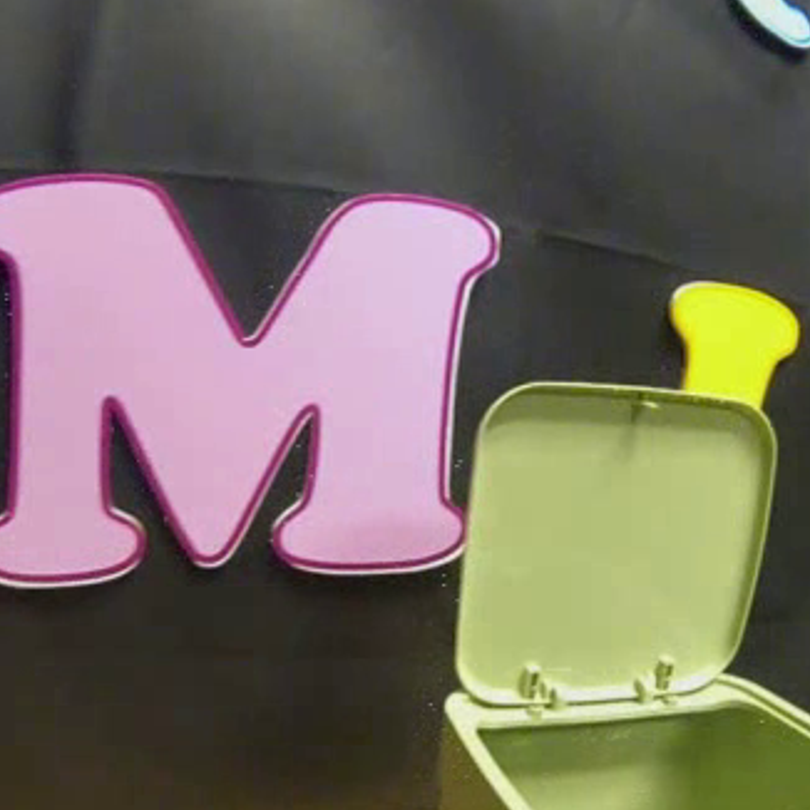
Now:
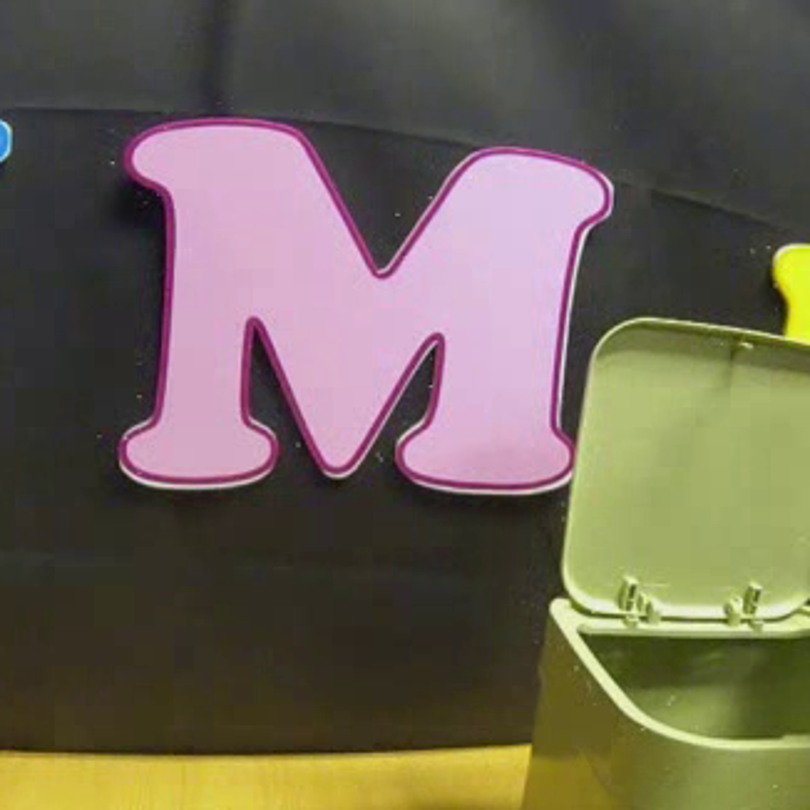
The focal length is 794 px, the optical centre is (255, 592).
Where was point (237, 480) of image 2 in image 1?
[101, 576]
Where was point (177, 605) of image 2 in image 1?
[49, 702]
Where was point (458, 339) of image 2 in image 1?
[334, 409]
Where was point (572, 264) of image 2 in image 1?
[456, 319]
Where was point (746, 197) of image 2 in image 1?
[641, 235]
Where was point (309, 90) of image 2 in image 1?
[170, 139]
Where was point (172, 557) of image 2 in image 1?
[39, 657]
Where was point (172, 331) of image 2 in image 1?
[24, 414]
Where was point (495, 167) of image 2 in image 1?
[371, 216]
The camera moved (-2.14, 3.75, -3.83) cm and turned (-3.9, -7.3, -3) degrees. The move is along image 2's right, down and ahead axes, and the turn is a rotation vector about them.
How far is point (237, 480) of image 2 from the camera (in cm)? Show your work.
In image 1: (101, 576)
Lens distortion: too large to triangulate
Depth by eye ≈ 58.4 cm
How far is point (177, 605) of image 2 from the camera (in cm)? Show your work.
In image 1: (49, 702)
Lens distortion: too large to triangulate
Depth by eye ≈ 65.2 cm
